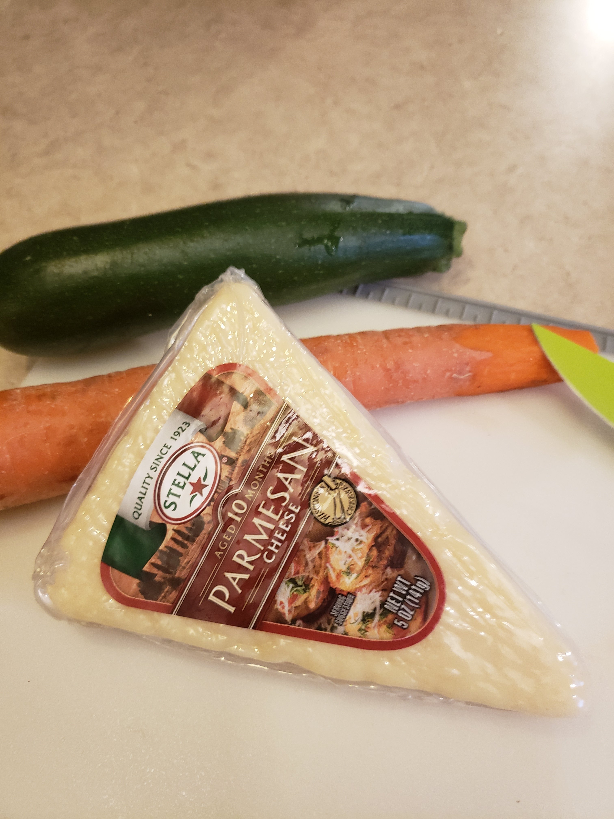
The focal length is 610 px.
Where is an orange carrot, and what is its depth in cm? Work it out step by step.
Location: (438, 361)
Edge pixels: (322, 364), (595, 351)
Span in the image = √((595 - 322)² + (364 - 351)²) = 273 px
True span ≈ 8.1 cm
Depth = focal length × true span / span in the image = 610 × 8.1 / 273 = 18.1 cm
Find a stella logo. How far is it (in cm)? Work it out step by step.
Location: (187, 482)
Edge pixels: (165, 522), (209, 444)
Span in the image = √((209 - 165)² + (522 - 444)²) = 90 px
True span ≈ 1.9 cm
Depth = focal length × true span / span in the image = 610 × 1.9 / 90 = 12.9 cm
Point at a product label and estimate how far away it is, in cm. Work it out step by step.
Location: (265, 528)
Edge pixels: (140, 464), (440, 614)
Span in the image = √((440 - 140)² + (614 - 464)²) = 335 px
True span ≈ 7.4 cm
Depth = focal length × true span / span in the image = 610 × 7.4 / 335 = 13.5 cm
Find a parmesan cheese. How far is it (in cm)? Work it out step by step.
Location: (475, 582)
Edge pixels: (131, 423), (581, 701)
Span in the image = √((581 - 131)² + (701 - 423)²) = 529 px
True span ≈ 11.8 cm
Depth = focal length × true span / span in the image = 610 × 11.8 / 529 = 13.6 cm
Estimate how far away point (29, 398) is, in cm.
16.5
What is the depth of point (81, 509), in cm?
13.5
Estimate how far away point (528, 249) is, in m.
0.209
